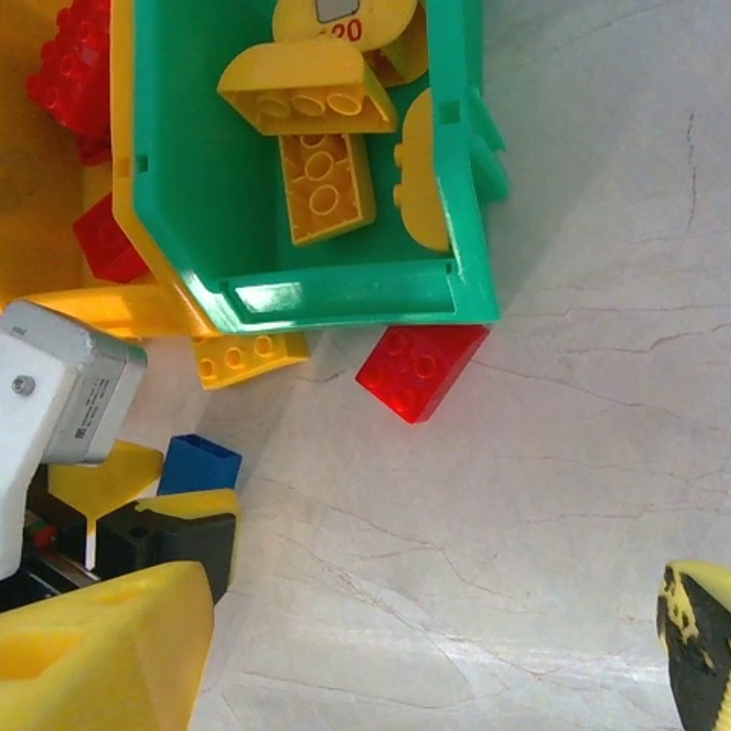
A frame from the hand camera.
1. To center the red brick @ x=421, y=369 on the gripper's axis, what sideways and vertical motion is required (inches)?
Shift 0.1 inches left and 1.3 inches down.
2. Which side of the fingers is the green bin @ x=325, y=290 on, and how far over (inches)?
Just about 1.6 inches left.
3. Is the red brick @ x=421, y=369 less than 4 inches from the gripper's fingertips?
nope
